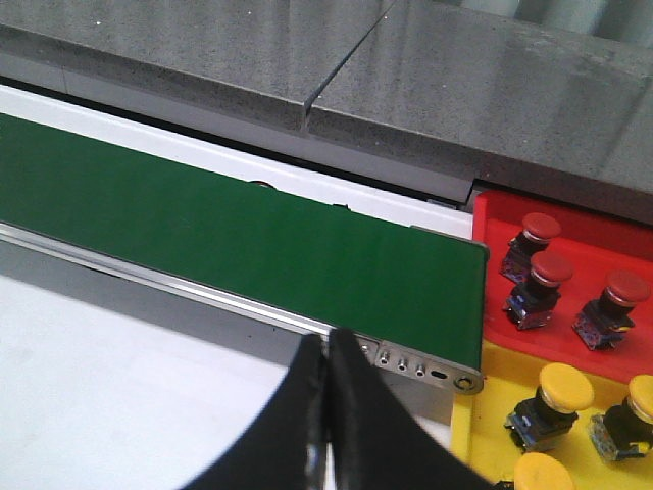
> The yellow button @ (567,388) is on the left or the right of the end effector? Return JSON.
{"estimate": "right"}
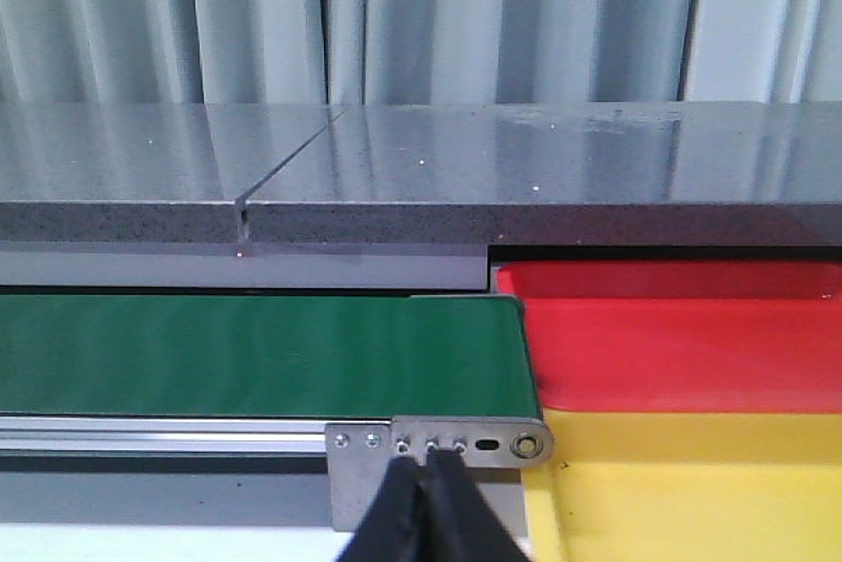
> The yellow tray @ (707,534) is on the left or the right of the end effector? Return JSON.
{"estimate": "right"}
